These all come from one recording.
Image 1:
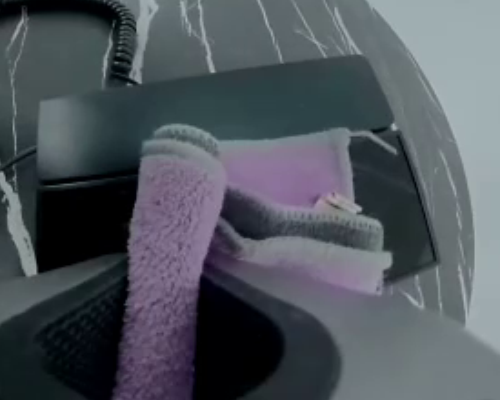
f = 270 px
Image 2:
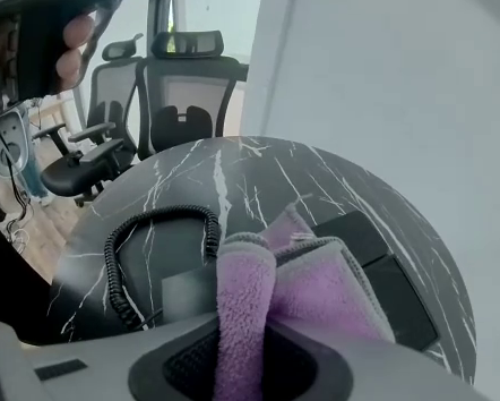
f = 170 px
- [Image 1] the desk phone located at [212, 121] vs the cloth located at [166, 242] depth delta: 0.035 m.
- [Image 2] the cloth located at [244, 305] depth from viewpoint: 0.081 m.
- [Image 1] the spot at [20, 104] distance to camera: 0.123 m.
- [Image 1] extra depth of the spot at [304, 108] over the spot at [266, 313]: 0.061 m.
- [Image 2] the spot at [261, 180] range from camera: 0.338 m.
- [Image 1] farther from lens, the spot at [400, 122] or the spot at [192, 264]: The spot at [400, 122].
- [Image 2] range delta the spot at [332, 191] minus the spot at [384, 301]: 0.274 m.
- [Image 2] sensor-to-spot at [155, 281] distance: 0.153 m.
